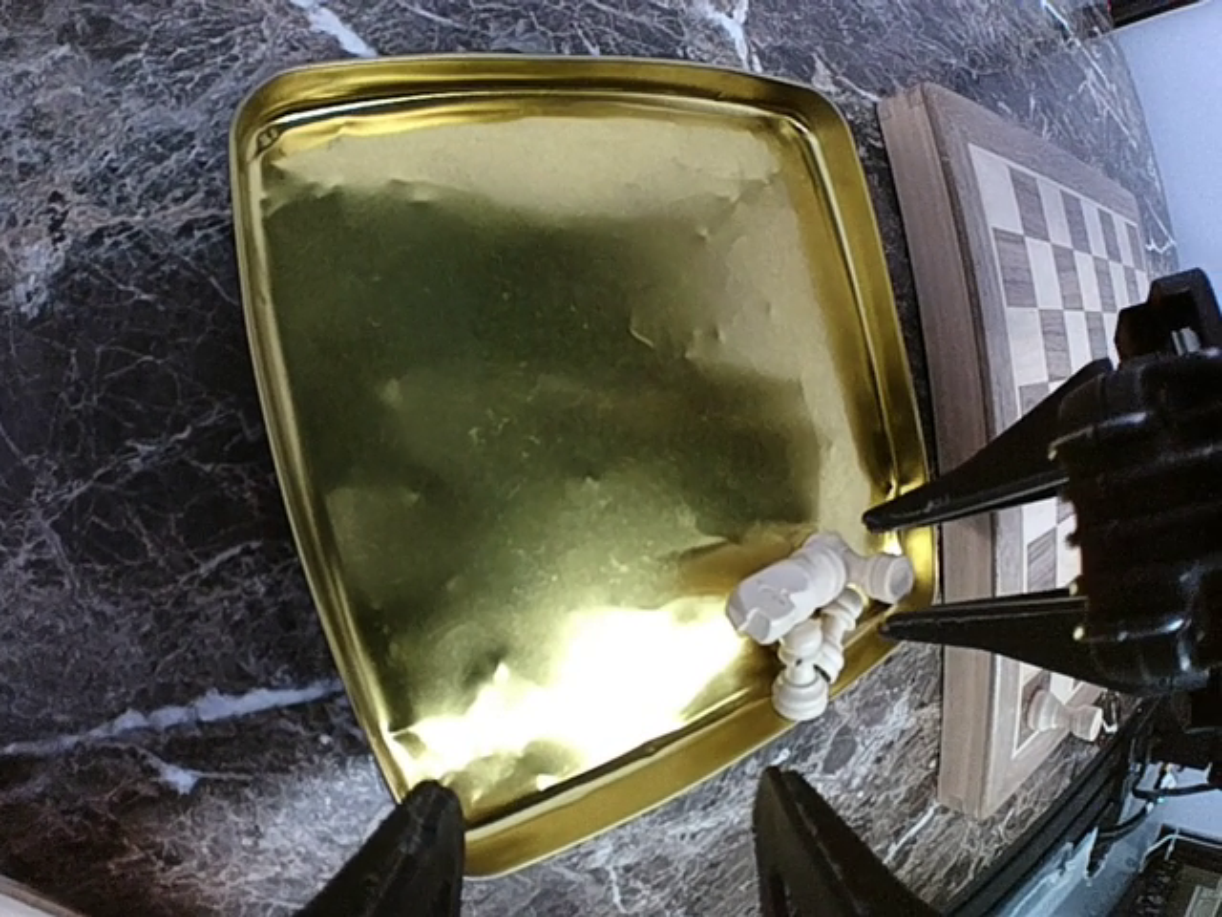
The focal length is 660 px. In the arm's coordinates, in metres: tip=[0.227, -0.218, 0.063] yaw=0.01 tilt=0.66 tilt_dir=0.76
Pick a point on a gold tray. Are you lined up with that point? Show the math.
Gold tray: pixel (575, 335)
Where the gripper would land, going straight down: (494, 710)
Offset right in the image ≈ 0.021 m
Offset up in the image ≈ 0.083 m
Image right, in the arm's axes = (cos(yaw), sin(yaw)) = (cos(0.01), sin(0.01)) = (1.000, 0.010)
Image up, in the arm's axes = (-sin(yaw), cos(yaw)) = (-0.010, 1.000)
Move = offset right × image right + offset up × image up = 0.021 × (1.000, 0.010) + 0.083 × (-0.010, 1.000) = (0.020, 0.083) m
New position = tip + move = (0.227, -0.218) + (0.020, 0.083) = (0.247, -0.135) m
Length of the move = √(0.020² + 0.083²) = 0.085 m
Lined up (within 0.02 m)? 0.085 ≥ 0.02, so no
